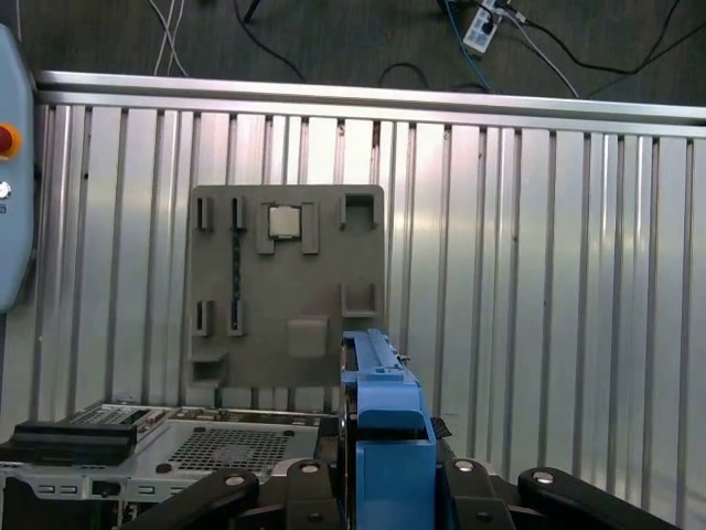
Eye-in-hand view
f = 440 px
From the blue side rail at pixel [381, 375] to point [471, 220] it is 38.3 cm.
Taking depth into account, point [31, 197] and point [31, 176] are 2.2 cm apart.
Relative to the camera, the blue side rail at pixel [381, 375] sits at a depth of 13.7 cm.
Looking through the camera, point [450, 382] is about 48.2 cm away.
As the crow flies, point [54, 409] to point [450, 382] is 43.3 cm.
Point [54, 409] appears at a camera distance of 47.1 cm.
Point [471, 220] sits 48.8 cm from the camera.
